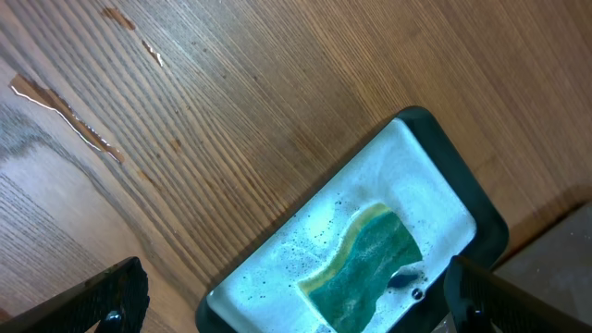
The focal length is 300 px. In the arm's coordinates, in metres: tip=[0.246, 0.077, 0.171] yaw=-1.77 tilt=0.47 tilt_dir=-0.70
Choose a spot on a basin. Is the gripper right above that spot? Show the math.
Basin: pixel (319, 222)
Spot straight below the gripper: (247, 193)
Error right in the picture ≈ 0.068 m
Error up in the picture ≈ -0.029 m
Picture right, in the arm's axes = (cos(yaw), sin(yaw)) = (cos(-1.77), sin(-1.77)) = (-0.198, -0.980)
Picture up, in the arm's axes = (-sin(yaw), cos(yaw)) = (0.980, -0.198)
Move = error right · picture right + error up · picture up = 0.068 · (-0.198, -0.980) + (-0.029) · (0.980, -0.198) = (-0.042, -0.061) m
Goal = tip + move = (0.246, 0.077) + (-0.042, -0.061) = (0.204, 0.016) m
Distance to move = √((-0.042)² + (-0.061)²) = 0.074 m
Lined up (within 0.02 m)? 0.074 ≥ 0.02, so no
